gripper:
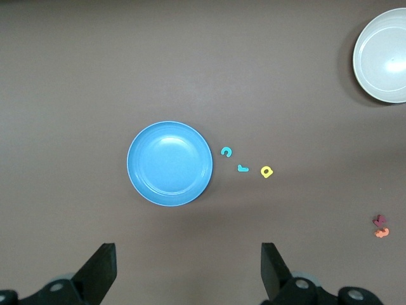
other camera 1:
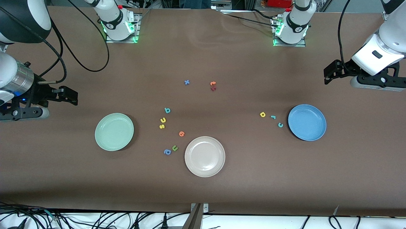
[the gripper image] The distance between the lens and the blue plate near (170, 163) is 23 inches.
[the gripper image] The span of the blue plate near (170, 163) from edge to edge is 8 inches.
